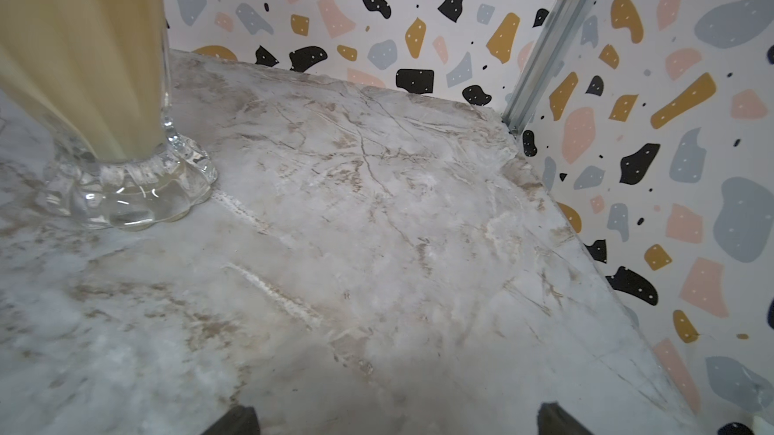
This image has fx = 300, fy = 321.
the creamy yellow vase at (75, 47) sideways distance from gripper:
left 13.5 centimetres
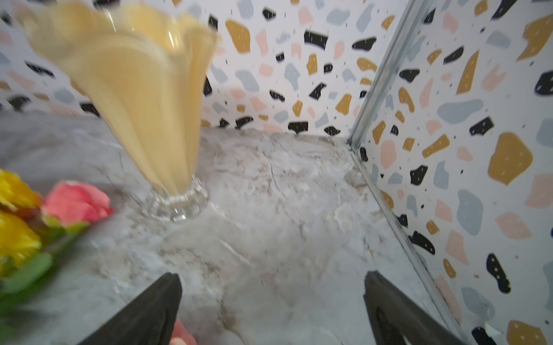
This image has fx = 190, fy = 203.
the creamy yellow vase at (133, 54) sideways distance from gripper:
left 9.9 centimetres
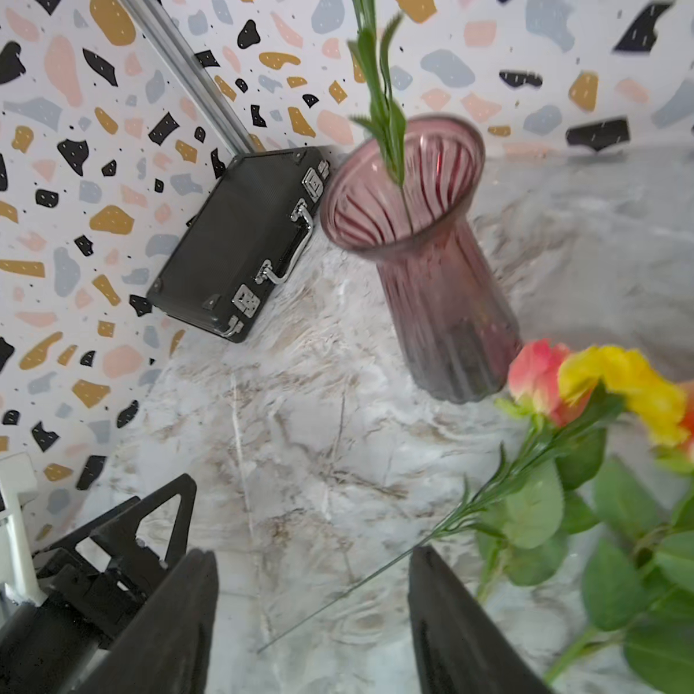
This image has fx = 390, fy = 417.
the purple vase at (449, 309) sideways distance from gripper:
right 9.3 centimetres
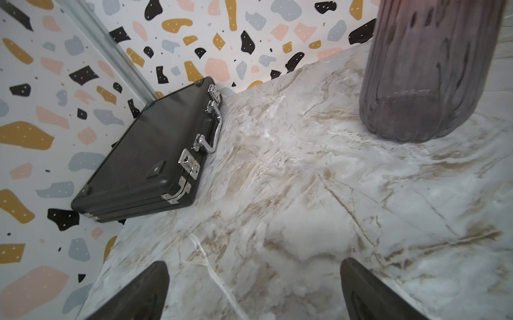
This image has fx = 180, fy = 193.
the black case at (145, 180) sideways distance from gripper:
left 14.6 centimetres
